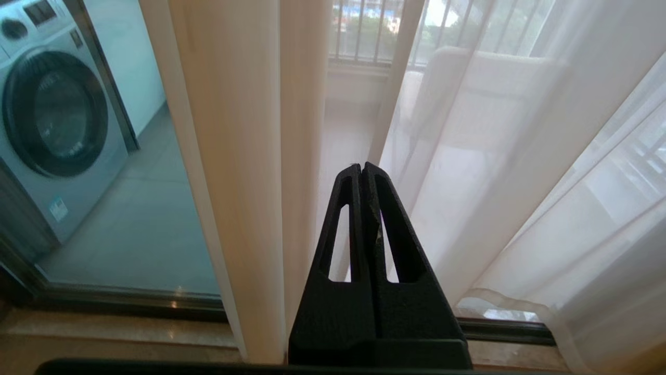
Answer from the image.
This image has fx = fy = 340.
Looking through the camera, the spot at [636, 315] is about 0.764 metres away.
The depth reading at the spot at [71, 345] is 0.955 metres.
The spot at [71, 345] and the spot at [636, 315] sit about 1.460 metres from each other.
